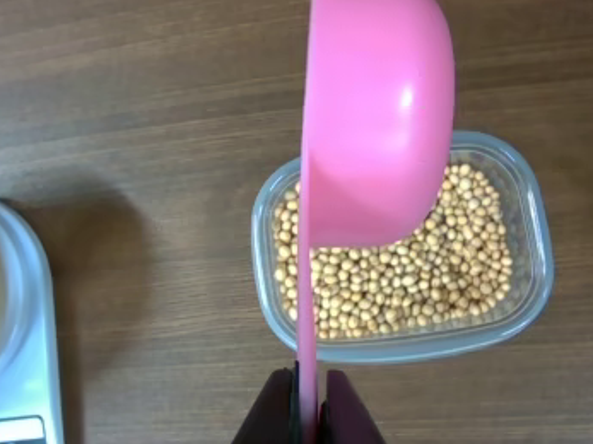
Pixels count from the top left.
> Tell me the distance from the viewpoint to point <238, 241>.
391 millimeters.
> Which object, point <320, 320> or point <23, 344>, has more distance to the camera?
Point <23, 344>.
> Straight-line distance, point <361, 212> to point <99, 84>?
365 millimeters.
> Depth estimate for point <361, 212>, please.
107 millimeters.
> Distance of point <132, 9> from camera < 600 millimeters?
Yes.
